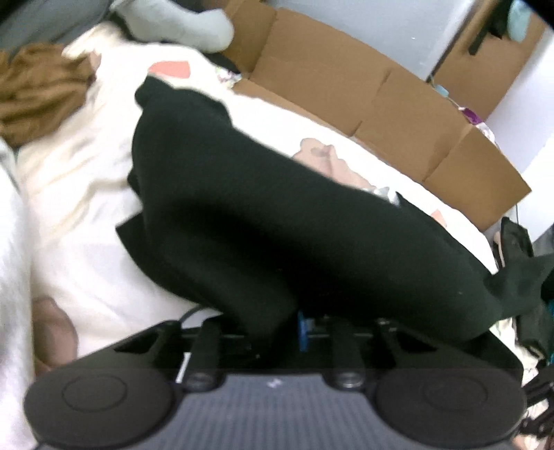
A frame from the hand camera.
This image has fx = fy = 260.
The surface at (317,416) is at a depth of 5 cm.
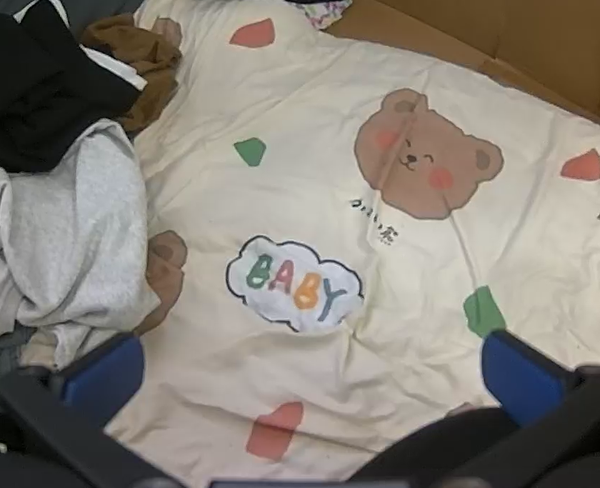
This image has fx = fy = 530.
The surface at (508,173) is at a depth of 68 cm.
